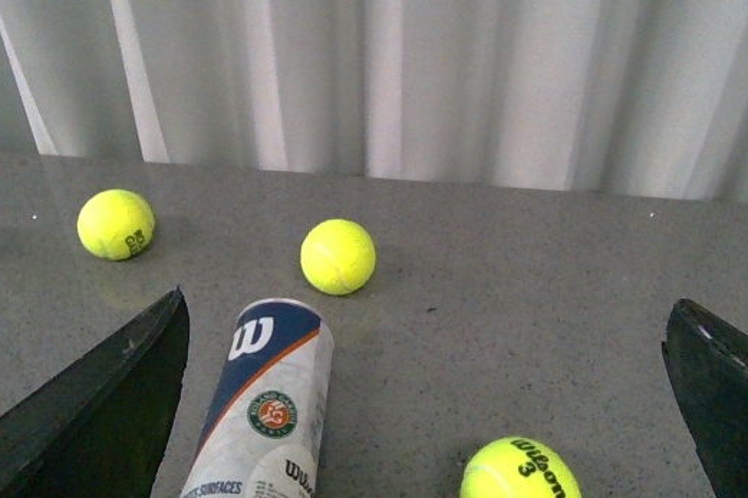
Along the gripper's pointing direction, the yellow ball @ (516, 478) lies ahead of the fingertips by 11.5 centimeters.
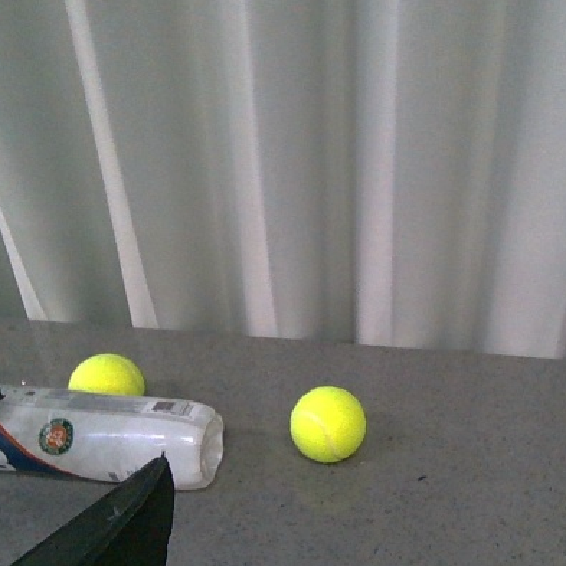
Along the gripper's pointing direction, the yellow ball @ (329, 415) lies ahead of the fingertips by 33.1 centimeters.
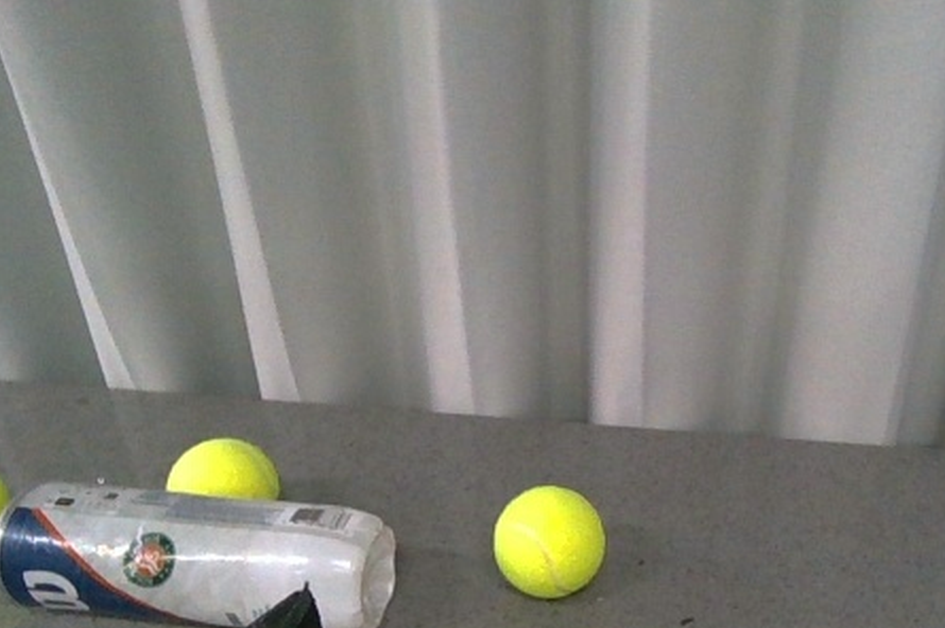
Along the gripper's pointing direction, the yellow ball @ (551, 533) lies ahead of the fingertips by 33.0 centimeters.
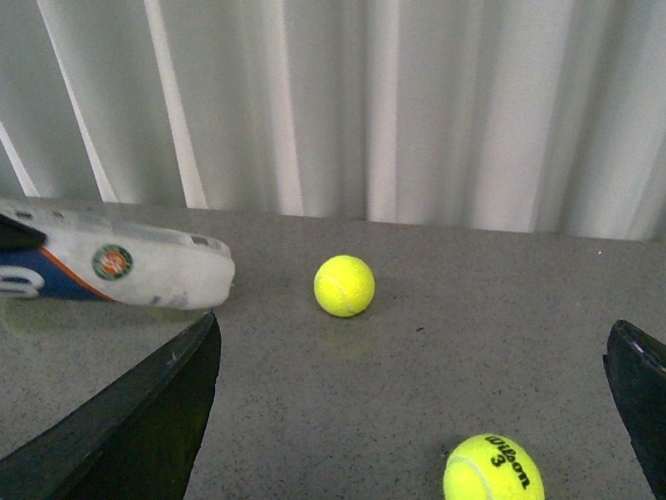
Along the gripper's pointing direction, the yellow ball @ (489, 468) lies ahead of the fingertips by 11.2 centimeters.
